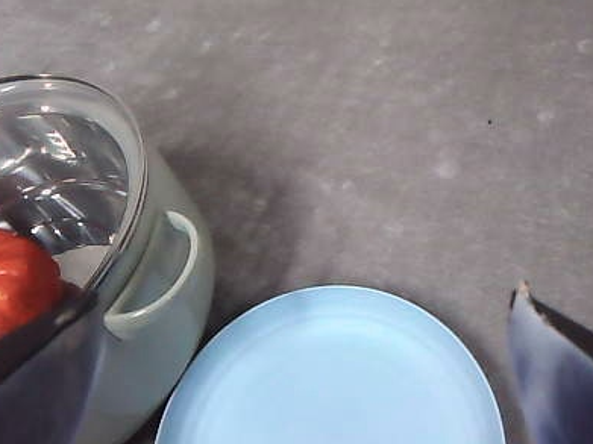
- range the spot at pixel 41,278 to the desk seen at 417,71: 33.9 cm
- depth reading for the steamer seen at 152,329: 38.1 cm
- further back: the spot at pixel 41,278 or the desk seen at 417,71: the desk seen at 417,71
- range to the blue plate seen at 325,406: 42.4 cm
